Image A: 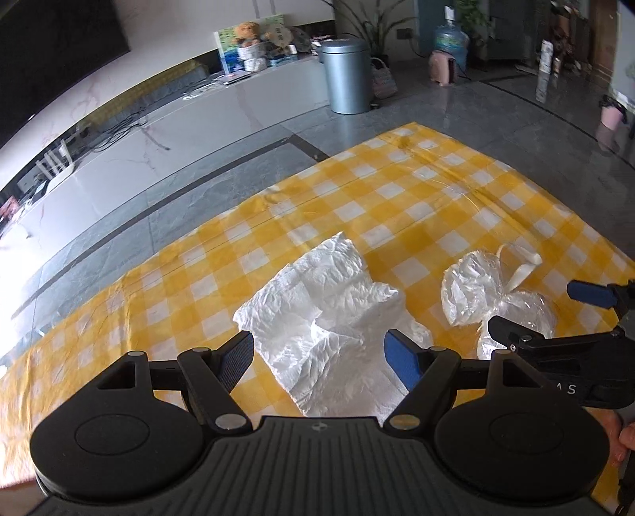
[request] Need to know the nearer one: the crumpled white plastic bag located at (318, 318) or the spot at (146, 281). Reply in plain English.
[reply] The crumpled white plastic bag located at (318, 318) is closest.
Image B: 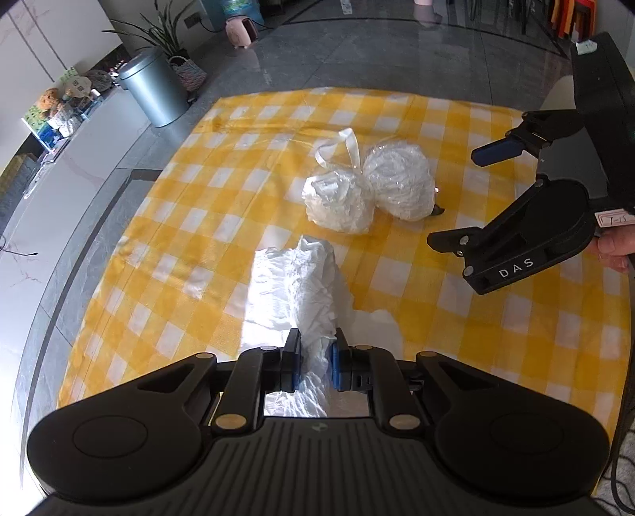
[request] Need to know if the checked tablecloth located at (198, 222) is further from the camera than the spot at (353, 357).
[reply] yes
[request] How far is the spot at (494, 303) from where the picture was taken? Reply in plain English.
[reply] It's roughly 19.8 cm from the lens.
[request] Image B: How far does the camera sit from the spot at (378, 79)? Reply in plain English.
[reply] Roughly 101.1 cm from the viewpoint.
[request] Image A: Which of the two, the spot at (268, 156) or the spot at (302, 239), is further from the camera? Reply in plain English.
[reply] I think the spot at (268, 156).
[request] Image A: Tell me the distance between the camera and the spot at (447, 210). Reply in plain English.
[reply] Around 31.5 cm.
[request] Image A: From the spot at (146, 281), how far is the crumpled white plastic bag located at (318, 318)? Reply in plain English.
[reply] Close to 23.8 cm.
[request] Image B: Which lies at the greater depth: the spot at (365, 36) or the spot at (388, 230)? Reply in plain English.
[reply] The spot at (365, 36) is further away.
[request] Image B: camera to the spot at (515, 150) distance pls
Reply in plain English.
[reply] 18.1 cm.
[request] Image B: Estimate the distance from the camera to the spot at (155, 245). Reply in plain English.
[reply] I'd say 29.6 cm.
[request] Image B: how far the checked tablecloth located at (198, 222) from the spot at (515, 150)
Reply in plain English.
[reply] roughly 30.6 cm
